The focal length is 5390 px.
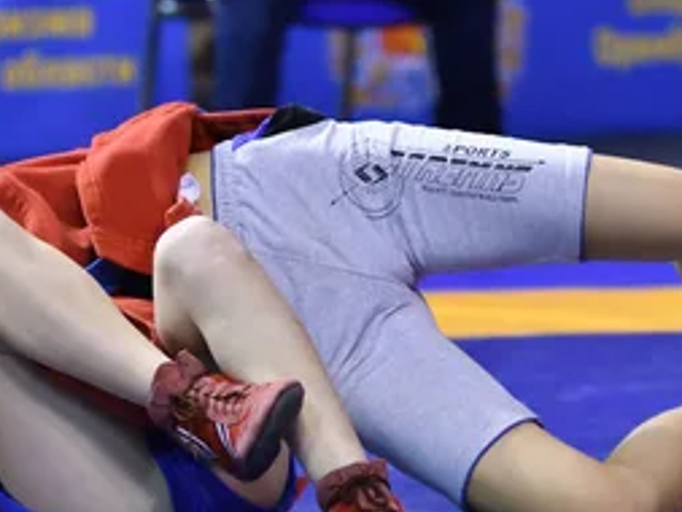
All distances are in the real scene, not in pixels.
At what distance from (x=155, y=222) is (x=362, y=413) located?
341 mm

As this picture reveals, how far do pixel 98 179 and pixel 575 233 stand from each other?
22.9 inches

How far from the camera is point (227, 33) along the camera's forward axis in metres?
13.1

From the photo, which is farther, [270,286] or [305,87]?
[305,87]

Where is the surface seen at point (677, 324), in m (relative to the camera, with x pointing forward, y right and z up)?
(9.65, 0.60, -0.12)

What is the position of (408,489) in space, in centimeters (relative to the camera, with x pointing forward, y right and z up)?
(740, 9, -32)

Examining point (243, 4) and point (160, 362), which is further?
point (243, 4)

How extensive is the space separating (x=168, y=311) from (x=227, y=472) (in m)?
0.24

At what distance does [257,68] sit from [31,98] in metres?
2.62

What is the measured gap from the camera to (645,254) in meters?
6.65

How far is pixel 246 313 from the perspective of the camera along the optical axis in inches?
241

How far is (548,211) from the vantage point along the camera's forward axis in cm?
652

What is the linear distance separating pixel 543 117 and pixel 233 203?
957cm

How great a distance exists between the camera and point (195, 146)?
22.4 feet

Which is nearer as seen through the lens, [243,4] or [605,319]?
[605,319]

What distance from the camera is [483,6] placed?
13568 mm

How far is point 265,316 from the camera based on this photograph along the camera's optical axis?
6133 mm

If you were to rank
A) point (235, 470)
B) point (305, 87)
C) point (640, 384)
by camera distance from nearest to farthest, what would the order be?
point (235, 470) → point (640, 384) → point (305, 87)

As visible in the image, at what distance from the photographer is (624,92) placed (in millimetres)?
16321

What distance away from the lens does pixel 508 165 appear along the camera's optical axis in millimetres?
6558

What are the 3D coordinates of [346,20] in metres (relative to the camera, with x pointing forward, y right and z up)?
(13.56, 0.01, 0.59)

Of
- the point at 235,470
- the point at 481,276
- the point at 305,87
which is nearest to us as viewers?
the point at 235,470

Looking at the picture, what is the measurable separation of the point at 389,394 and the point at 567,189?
13.1 inches
